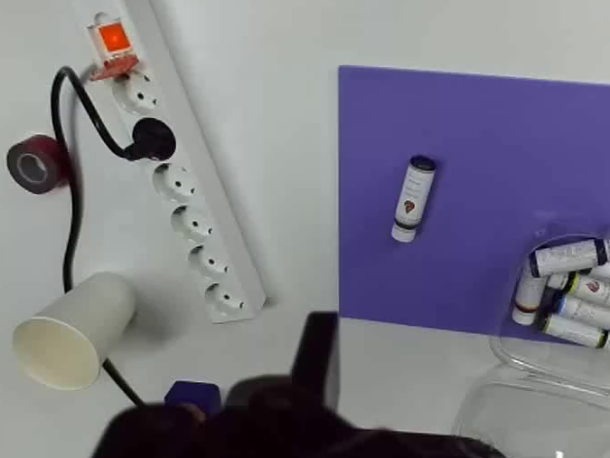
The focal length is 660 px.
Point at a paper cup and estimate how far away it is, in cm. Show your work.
Position in the image: (65, 338)
Edges: (57, 298), (101, 363)
Size in the image = sqrt((101 - 57)**2 + (363 - 298)**2) = 78 px
Real size ~ 7.9 cm
Depth = focal length * real size / size in the image = 660 * 7.9 / 78 = 66.8 cm
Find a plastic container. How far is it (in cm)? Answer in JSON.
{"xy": [556, 406], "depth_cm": 69.9}
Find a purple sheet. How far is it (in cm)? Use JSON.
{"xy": [567, 157], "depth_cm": 57.3}
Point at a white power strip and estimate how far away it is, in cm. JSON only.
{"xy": [114, 8], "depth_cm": 53.3}
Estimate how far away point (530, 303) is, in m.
0.622
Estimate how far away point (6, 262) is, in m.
0.721
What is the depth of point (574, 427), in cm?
70.8
